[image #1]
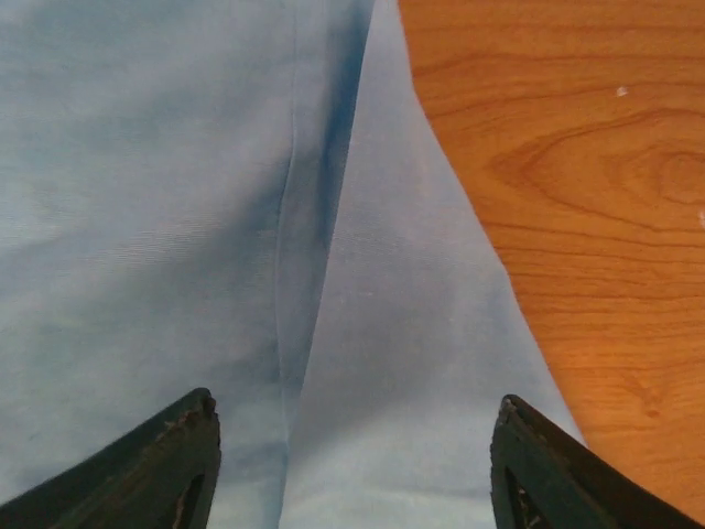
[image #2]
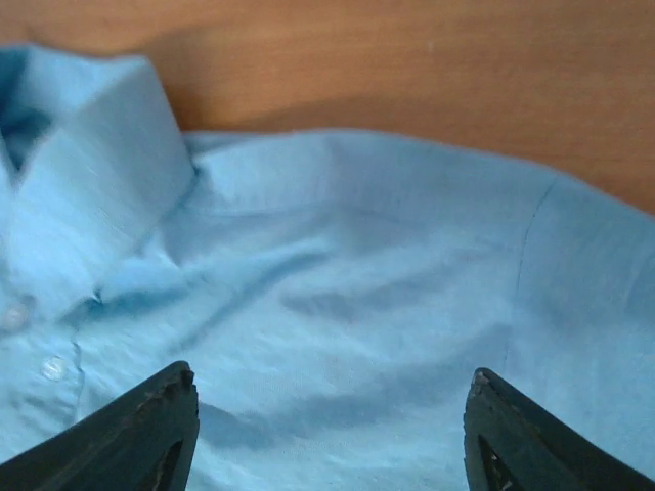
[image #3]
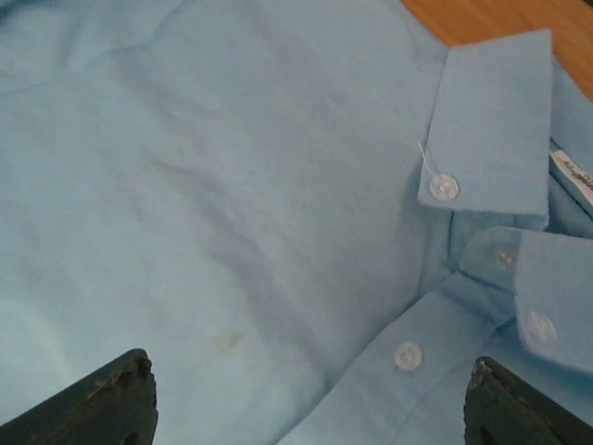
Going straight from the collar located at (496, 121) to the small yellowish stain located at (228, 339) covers 0.145 meters.
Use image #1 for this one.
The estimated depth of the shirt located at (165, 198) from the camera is 0.096 meters.
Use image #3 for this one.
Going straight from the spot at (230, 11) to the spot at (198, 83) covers 0.043 meters.
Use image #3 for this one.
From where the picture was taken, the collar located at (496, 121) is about 0.179 meters away.
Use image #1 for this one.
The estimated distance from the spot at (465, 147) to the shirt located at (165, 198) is 0.080 meters.
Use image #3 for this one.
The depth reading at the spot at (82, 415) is 0.068 meters.
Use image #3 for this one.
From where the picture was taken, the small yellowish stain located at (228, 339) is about 0.169 meters away.
